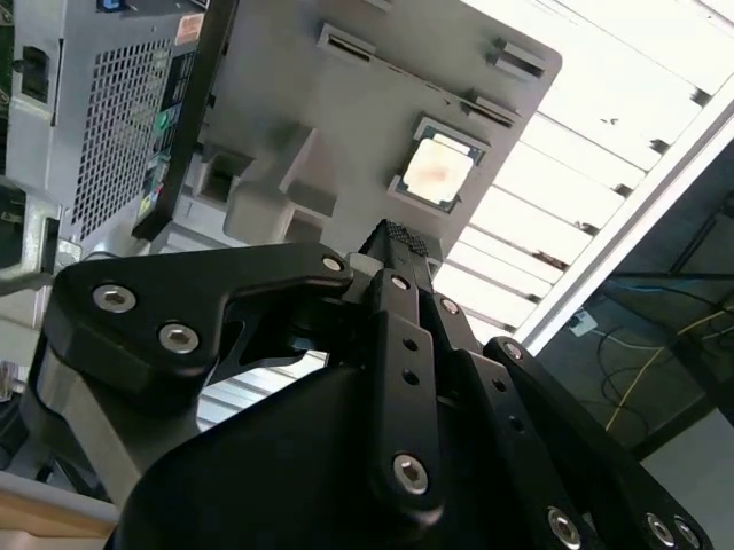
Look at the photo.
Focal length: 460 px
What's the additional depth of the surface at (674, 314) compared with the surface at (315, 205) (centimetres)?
100.6 cm
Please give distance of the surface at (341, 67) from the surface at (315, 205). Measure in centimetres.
9.9 cm
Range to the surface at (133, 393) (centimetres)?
6.9 cm
